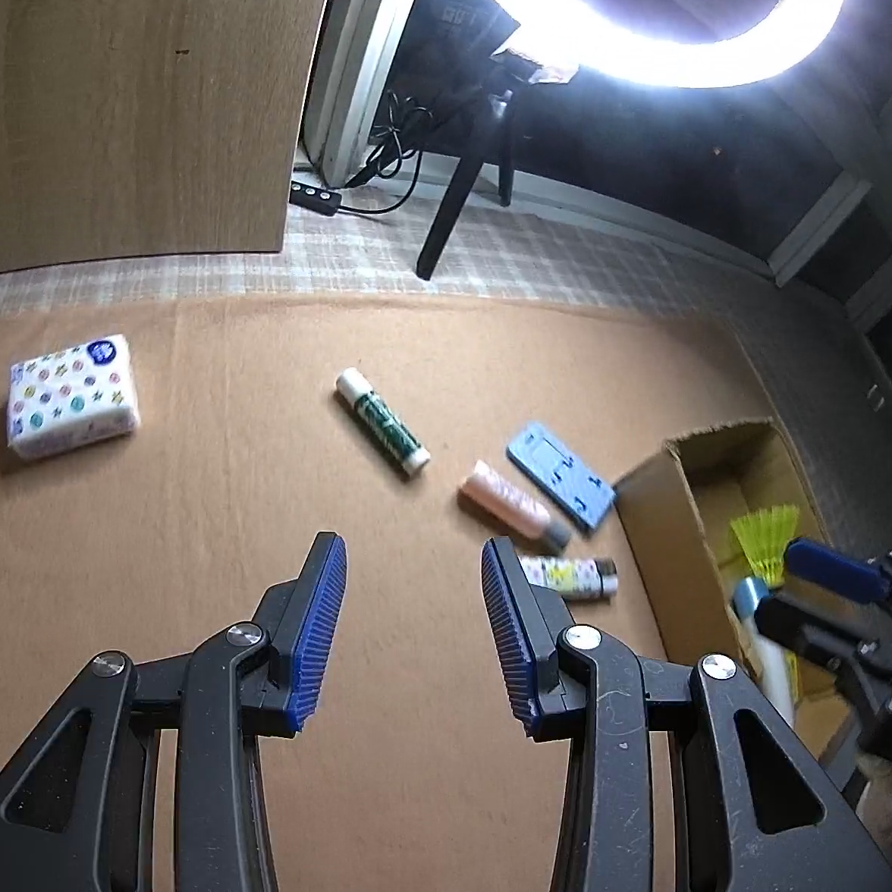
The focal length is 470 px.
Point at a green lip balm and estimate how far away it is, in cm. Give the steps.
Pixel: (354, 387)
Edges: (341, 373), (421, 468)
Size in pixels = √((421 − 341)² + (468 − 373)²) = 124 px
Real size ≈ 7.1 cm
Depth = focal length × real size / size in pixels = 470 × 7.1 / 124 = 26.9 cm
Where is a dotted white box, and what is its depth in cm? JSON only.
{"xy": [71, 397], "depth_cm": 19.0}
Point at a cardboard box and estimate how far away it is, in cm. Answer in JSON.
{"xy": [678, 503], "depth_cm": 23.7}
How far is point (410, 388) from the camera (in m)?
0.290
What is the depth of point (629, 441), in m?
0.328
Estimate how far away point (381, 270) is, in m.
0.344
